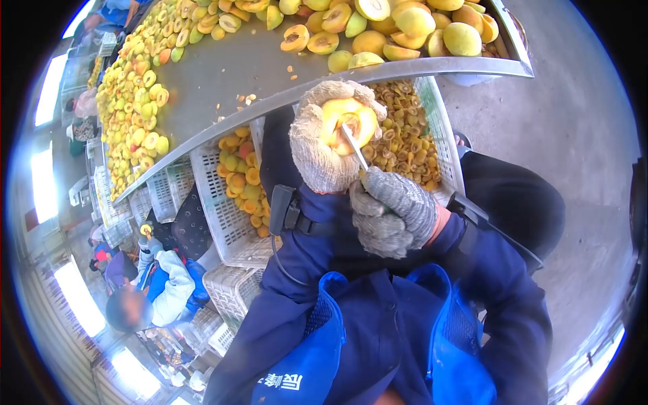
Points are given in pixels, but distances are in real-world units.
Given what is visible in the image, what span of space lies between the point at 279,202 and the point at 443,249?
238mm

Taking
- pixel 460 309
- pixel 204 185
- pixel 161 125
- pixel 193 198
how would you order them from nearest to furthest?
pixel 460 309, pixel 161 125, pixel 204 185, pixel 193 198

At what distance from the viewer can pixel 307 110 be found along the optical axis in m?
0.192

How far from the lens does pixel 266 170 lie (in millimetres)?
479

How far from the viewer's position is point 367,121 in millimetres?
216

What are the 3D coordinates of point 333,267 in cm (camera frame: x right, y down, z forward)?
(0.6, 10.5, 36.8)

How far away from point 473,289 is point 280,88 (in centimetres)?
49.6

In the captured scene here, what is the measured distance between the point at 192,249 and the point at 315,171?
929mm

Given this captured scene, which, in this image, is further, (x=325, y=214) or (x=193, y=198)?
(x=193, y=198)

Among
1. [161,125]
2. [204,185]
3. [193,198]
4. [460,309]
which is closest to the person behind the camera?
[460,309]

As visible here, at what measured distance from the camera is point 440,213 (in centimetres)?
24.0

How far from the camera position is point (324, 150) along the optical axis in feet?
0.700

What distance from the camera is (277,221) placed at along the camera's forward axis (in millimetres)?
290

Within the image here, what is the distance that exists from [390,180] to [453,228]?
0.116m

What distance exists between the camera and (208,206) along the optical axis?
0.741 metres

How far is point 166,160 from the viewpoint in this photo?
1.561 ft

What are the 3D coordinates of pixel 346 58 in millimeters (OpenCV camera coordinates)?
(28, -254, 283)

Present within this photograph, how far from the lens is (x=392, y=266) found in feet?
1.175

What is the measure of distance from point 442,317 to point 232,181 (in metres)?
0.807

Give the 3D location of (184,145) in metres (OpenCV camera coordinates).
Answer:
(-0.386, -0.167, 0.430)

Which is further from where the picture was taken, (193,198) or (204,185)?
(193,198)

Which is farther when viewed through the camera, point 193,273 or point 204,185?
point 193,273

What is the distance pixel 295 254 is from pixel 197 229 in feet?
2.674
